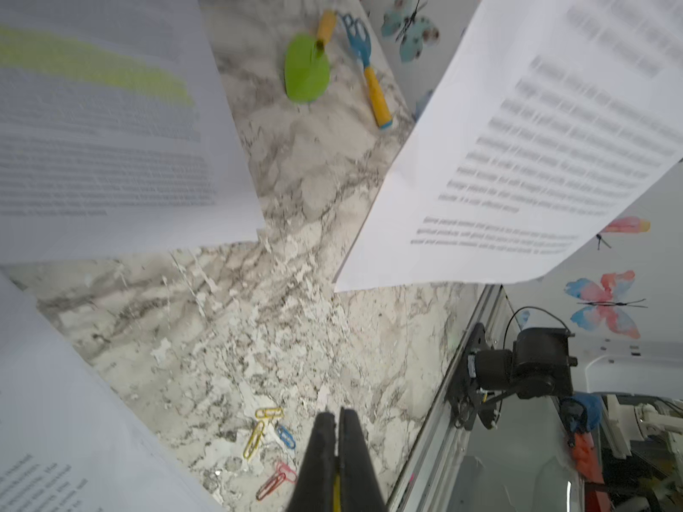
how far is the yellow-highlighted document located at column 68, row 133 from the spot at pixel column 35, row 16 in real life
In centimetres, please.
9.3
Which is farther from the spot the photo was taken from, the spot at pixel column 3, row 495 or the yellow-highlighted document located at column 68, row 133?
yellow-highlighted document located at column 68, row 133
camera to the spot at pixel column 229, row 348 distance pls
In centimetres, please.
24.9
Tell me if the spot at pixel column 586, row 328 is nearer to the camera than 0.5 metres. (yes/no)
No.
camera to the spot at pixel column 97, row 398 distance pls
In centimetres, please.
18.1
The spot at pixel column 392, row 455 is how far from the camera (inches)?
13.7
